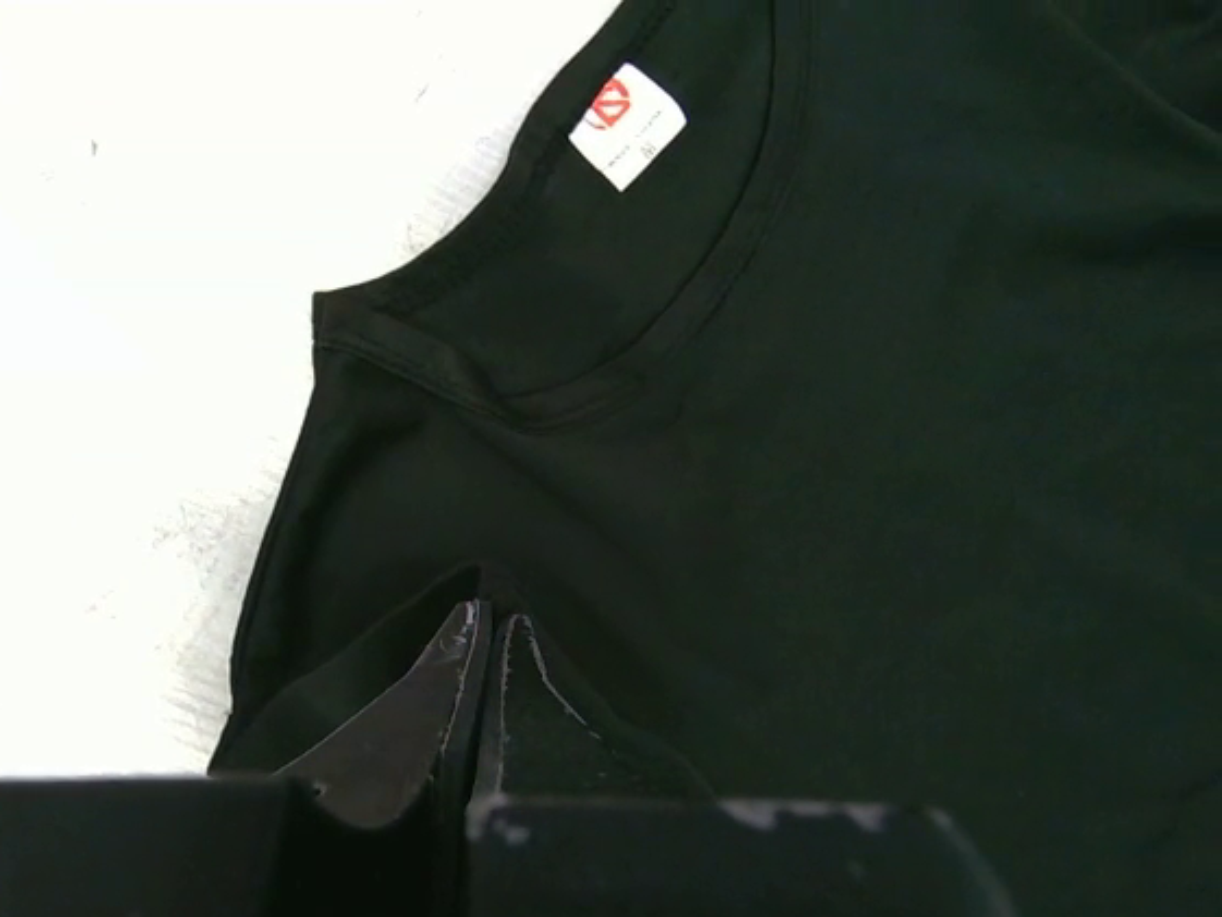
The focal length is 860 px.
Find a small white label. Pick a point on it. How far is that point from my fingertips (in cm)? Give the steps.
Where the fingertips would meet: at (491, 631), depth ~ 14.9 cm
Small white label: at (634, 118), depth ~ 24.6 cm
Forward = object depth - fingertip depth = 24.6 - 14.9 = 9.7 cm
Right of the fingertips ~ 3.8 cm
Down from the fingertips ~ -13.7 cm
Straight-line distance = sqrt(forward**2 + right**2 + down**2) = sqrt(9.7**2 + 3.8**2 + (-13.7)**2) = 17.2 cm
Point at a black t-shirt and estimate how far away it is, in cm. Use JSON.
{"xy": [822, 425], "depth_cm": 26.9}
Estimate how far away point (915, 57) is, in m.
0.27
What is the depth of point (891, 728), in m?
0.28
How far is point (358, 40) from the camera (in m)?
0.24
